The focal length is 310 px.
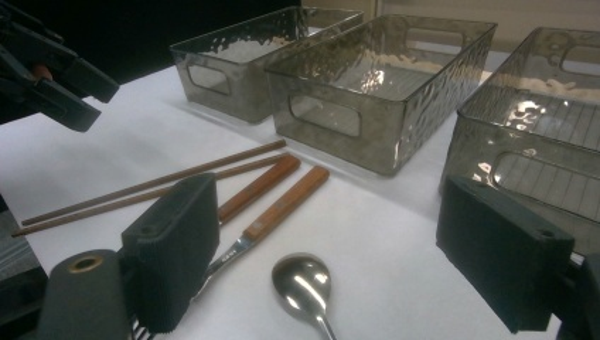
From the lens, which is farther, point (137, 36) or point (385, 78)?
point (137, 36)

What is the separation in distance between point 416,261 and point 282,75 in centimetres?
20.1

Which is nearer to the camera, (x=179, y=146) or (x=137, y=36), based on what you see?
(x=179, y=146)

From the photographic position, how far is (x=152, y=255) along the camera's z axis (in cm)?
6.4

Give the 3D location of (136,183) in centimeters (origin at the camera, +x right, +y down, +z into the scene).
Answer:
(-16.4, 1.4, 30.8)

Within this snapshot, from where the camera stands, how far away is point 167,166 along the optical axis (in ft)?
1.072

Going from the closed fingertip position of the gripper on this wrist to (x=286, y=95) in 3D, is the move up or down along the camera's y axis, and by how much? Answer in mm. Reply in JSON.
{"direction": "up", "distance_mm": 81}

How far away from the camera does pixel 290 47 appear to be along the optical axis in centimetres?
37.5

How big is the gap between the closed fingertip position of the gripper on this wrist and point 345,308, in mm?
114

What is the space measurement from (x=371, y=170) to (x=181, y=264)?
23.5 cm

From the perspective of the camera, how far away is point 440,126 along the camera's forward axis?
0.341 m

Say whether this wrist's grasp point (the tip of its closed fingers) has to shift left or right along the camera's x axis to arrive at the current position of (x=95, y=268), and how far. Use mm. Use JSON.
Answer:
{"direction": "left", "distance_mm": 49}

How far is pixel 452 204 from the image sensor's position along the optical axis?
0.084m

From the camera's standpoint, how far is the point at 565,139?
0.306 meters

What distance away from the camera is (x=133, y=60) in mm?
618

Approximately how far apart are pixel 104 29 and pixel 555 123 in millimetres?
718

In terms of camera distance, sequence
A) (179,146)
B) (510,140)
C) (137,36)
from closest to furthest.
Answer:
(510,140) → (179,146) → (137,36)

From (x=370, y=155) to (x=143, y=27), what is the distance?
1.854 feet

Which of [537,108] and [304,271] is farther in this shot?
[537,108]

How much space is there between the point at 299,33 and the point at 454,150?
1.488 ft

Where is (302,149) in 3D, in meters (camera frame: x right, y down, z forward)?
(0.003, -0.022, 0.329)

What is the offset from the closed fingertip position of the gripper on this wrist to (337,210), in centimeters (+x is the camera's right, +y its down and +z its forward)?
(2.3, 2.7, 14.4)

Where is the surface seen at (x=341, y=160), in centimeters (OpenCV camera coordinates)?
(4.2, -0.9, 30.8)

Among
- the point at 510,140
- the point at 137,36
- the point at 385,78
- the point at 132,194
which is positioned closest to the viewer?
the point at 510,140

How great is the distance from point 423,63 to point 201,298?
0.437 metres

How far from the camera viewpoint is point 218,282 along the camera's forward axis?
21.2cm

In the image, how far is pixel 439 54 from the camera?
442 millimetres
